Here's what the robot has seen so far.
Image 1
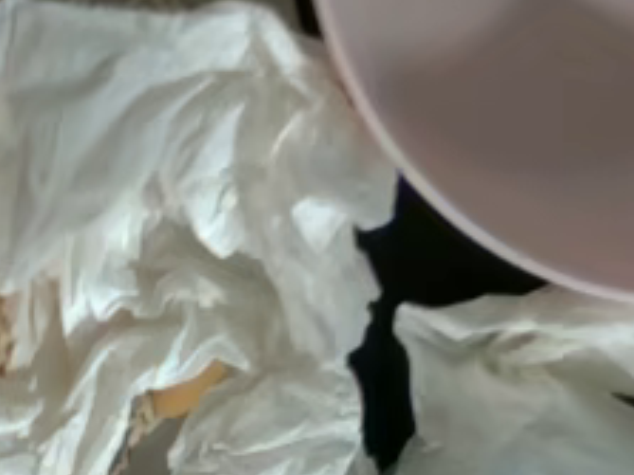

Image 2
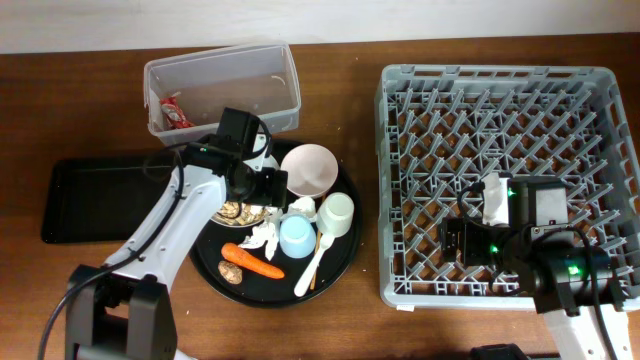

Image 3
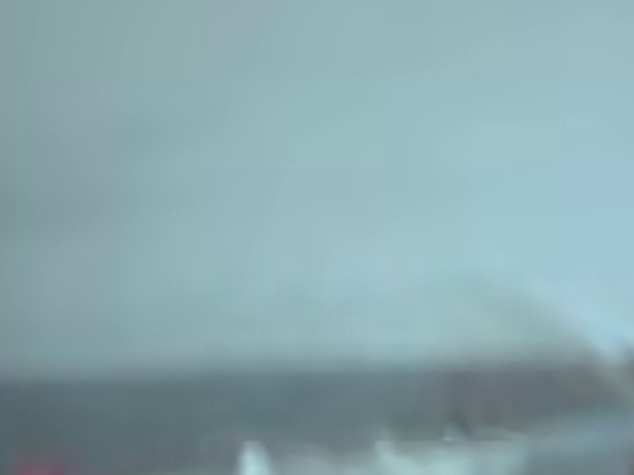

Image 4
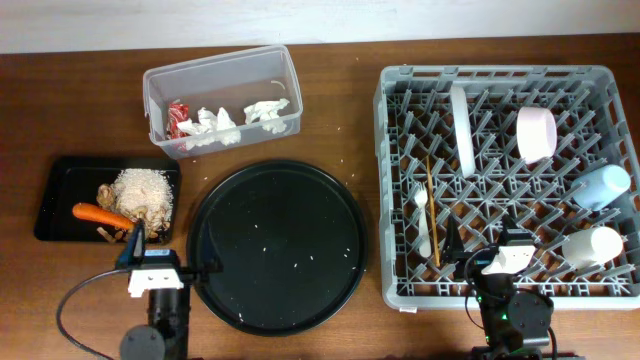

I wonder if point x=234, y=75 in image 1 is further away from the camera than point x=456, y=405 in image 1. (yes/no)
No
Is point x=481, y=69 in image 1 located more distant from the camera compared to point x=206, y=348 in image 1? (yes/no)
Yes
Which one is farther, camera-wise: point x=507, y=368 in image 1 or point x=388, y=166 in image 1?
Point x=507, y=368 in image 1
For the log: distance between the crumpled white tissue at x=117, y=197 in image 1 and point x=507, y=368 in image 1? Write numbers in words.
Eight centimetres
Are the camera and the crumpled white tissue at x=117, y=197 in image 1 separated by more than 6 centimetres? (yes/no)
Yes
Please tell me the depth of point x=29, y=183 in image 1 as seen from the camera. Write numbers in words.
Thirteen centimetres
